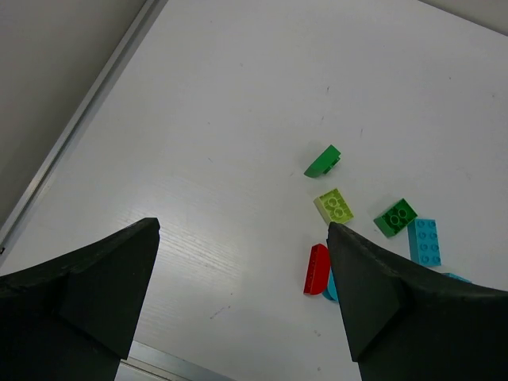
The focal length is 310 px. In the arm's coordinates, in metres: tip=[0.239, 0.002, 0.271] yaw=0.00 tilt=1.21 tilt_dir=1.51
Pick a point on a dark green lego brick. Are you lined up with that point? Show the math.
Dark green lego brick: pixel (330, 156)
Going straight down, the gripper lands at: (220, 271)
Offset right in the picture ≈ 0.143 m
Offset up in the picture ≈ 0.150 m
Picture right, in the arm's axes = (cos(yaw), sin(yaw)) = (cos(0.00), sin(0.00)) = (1.000, 0.000)
Picture up, in the arm's axes = (-sin(yaw), cos(yaw)) = (0.000, 1.000)
Move = offset right × picture right + offset up × picture up = 0.143 × (1.000, 0.000) + 0.150 × (0.000, 1.000) = (0.143, 0.150) m
Target = tip + move = (0.239, 0.002) + (0.143, 0.150) = (0.382, 0.152) m
Distance to move = √(0.143² + 0.150²) = 0.207 m
Lined up (within 0.02 m)? 0.207 ≥ 0.02, so no
